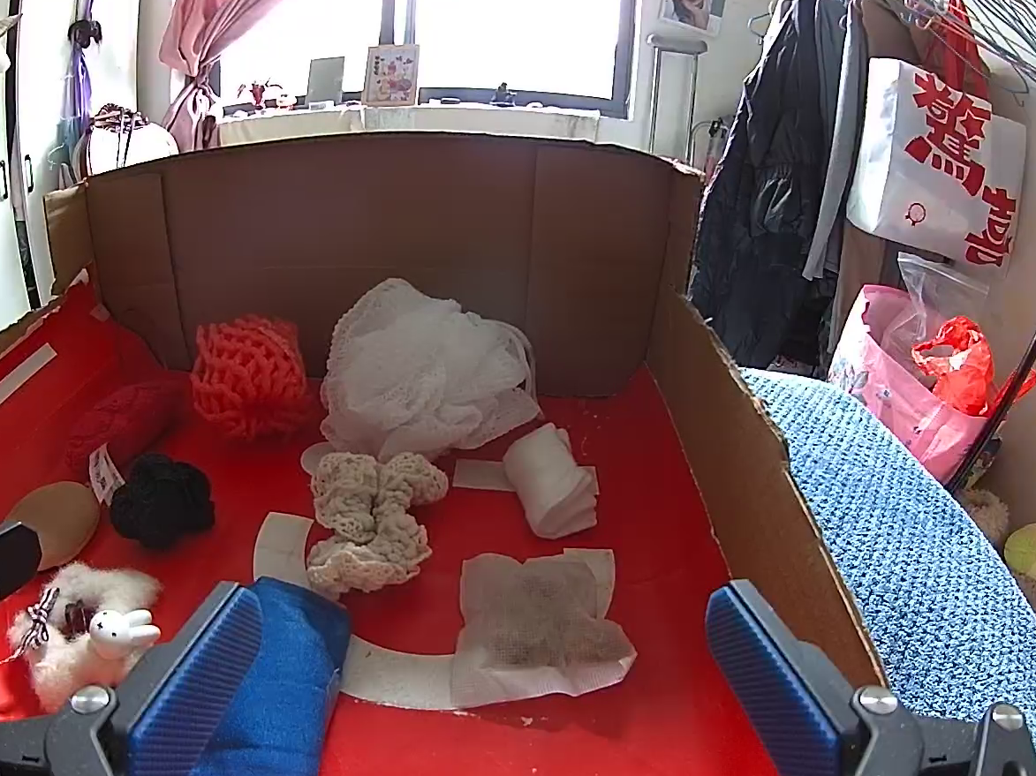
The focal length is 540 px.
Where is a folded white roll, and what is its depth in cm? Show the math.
Pixel: (552, 485)
Endpoints: (518, 498), (586, 467)
Span in the image = √((586 - 518)² + (498 - 467)²) = 75 px
True span ≈ 3.1 cm
Distance from the camera = focal length × true span / span in the image = 540 × 3.1 / 75 = 22.3 cm
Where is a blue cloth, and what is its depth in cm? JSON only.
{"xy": [269, 711], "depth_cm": 12.1}
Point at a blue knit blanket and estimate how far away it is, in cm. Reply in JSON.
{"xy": [923, 578], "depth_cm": 18.3}
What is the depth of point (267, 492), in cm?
21.7
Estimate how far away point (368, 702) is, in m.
0.14
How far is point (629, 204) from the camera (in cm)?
24.1
